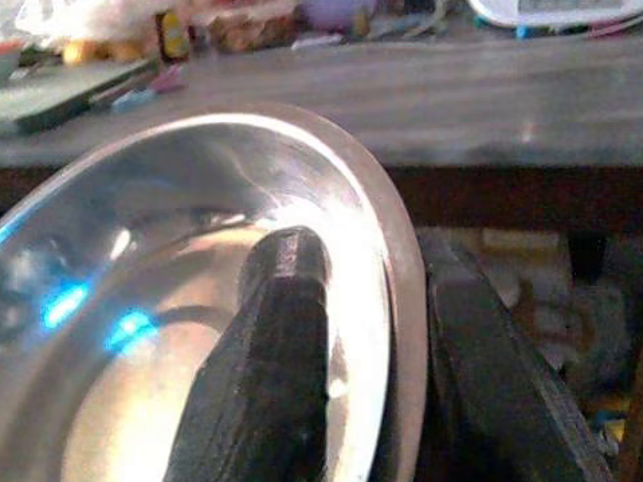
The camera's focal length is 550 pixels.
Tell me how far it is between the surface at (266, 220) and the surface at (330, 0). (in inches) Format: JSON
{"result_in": 31.6}
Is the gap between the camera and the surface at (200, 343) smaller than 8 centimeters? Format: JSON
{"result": false}
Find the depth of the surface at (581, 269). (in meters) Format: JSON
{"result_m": 1.010}
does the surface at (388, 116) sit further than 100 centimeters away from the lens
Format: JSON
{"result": false}
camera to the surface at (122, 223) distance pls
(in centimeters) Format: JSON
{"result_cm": 17.0}
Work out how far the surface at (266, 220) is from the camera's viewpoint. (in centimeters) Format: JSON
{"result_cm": 15.4}
